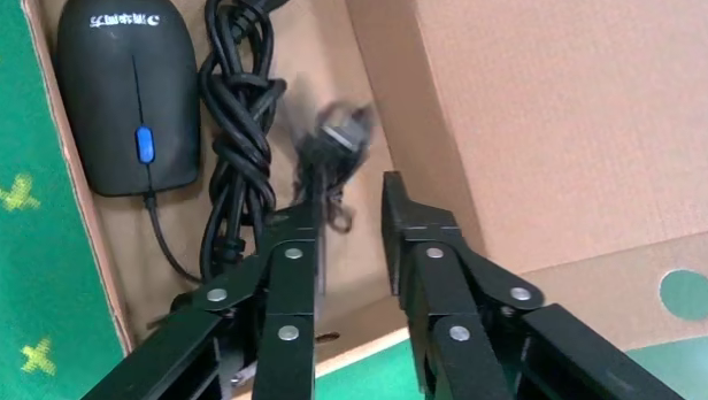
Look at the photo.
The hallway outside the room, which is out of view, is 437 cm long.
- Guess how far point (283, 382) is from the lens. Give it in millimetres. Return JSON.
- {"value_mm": 78}
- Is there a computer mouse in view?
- Yes, there is.
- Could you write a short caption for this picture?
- A black robotic gripper reaches into an open cardboard box holding a computer mouse and bundled black cables.
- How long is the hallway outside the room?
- 437 cm
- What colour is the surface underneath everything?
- The surface is green with some yellow marks.
